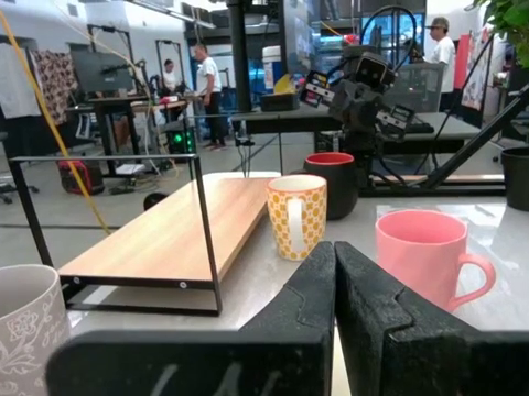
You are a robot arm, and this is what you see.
From the camera's view, if the gripper moved a little leftward, would the space between it and the grey ceramic mug @ (2, 350) get smaller or larger?
Answer:
smaller
If this image had been mistakenly mirrored left-to-right, on which side of the grey ceramic mug @ (2, 350) would the red mug @ (411, 262) appear, left or right?
Answer:
left
From the camera's view, which way should the gripper move to get away from the red mug @ (411, 262): left or right?
Answer:
left
